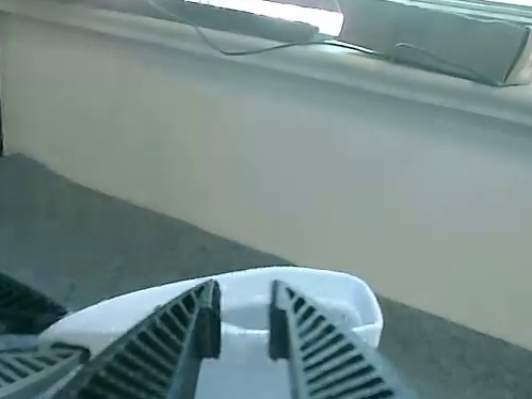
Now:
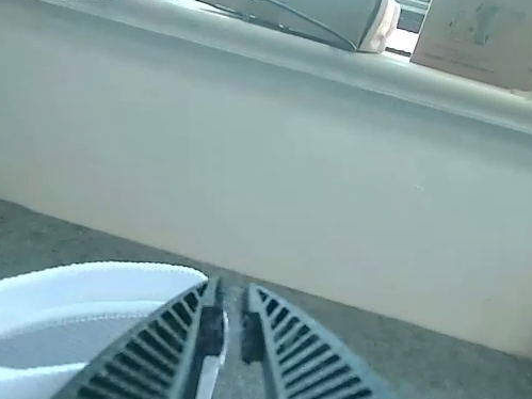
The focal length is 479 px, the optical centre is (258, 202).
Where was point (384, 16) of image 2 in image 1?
[531, 52]
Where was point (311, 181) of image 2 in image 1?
[452, 211]
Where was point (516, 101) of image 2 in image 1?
out of view
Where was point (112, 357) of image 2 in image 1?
on the gripper
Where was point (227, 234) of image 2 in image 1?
[366, 258]
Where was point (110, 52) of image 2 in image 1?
[269, 96]
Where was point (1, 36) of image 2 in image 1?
[184, 86]
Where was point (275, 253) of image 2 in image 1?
[413, 279]
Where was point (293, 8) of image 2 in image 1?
[437, 47]
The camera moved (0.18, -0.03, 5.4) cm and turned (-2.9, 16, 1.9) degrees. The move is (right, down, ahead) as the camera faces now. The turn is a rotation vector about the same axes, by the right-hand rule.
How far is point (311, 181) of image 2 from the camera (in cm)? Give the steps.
Same point in image 1: (452, 211)
Lens distortion: small
With the camera's turn undone = (452, 211) rotated by (2.9, -16, -1.9) degrees = (309, 183)
Disparity in x = 309 - 311 = -2 px, too small to triangulate
Depth ≈ 51.3 cm
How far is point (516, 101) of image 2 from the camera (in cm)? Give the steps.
Same point in image 1: out of view, so can't triangulate
Depth ≈ 48.1 cm
